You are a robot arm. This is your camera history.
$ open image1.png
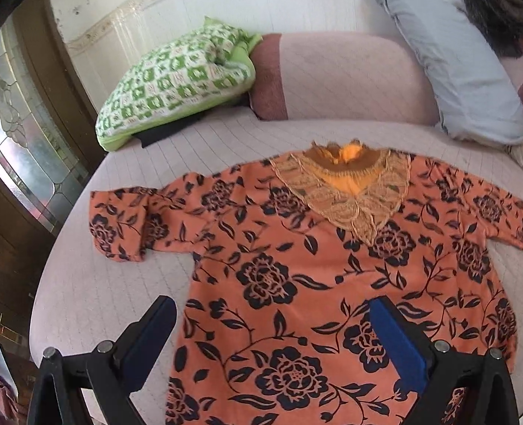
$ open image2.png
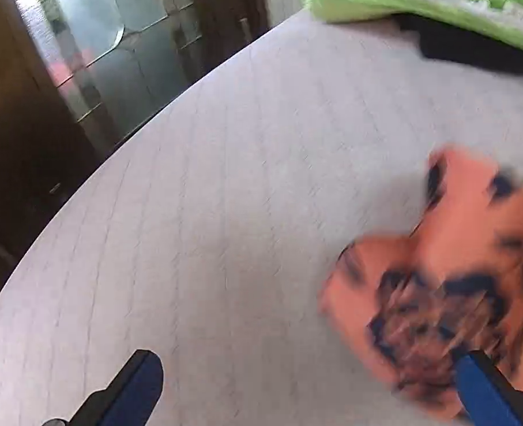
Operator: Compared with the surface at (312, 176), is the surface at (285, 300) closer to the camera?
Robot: yes
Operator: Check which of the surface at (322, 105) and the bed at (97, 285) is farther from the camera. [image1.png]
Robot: The surface at (322, 105) is further.
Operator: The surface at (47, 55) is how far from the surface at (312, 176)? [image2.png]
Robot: I get 664 mm.
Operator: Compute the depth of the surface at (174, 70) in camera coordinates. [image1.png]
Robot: Around 381 mm.
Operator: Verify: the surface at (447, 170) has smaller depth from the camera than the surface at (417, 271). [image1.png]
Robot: no
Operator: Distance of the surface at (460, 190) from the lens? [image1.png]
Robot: The surface at (460, 190) sits about 276 mm away.
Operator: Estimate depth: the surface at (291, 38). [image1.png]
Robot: Approximately 483 mm.
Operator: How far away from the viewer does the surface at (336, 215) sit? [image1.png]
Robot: Its depth is about 290 mm.
